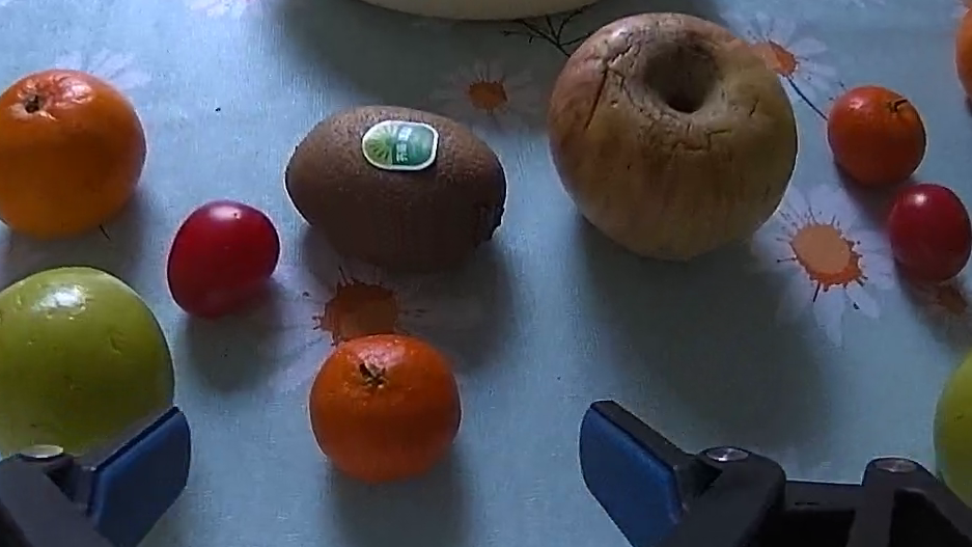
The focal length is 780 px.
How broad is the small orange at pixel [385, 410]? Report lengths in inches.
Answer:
1.4
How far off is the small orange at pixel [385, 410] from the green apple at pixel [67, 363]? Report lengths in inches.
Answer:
2.8
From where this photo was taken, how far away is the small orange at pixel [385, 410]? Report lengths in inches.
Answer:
6.8
